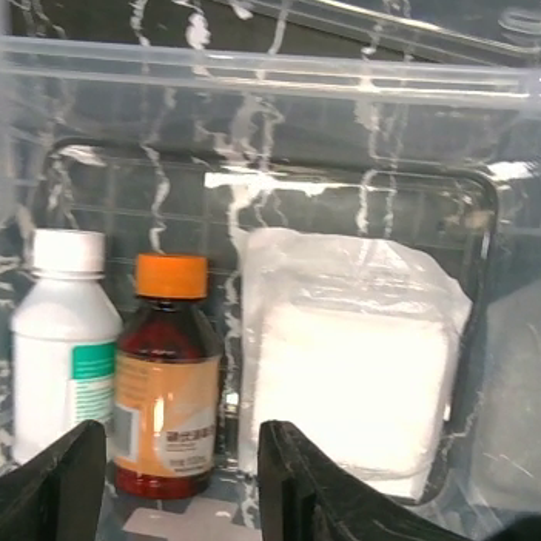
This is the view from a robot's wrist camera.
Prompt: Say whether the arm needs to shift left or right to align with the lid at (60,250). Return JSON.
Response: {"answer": "left"}

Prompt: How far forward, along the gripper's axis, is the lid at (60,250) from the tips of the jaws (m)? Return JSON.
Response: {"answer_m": 0.107}

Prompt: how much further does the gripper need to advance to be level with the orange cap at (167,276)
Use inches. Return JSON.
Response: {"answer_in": 3.8}

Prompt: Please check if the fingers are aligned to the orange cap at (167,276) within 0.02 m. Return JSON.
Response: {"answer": false}

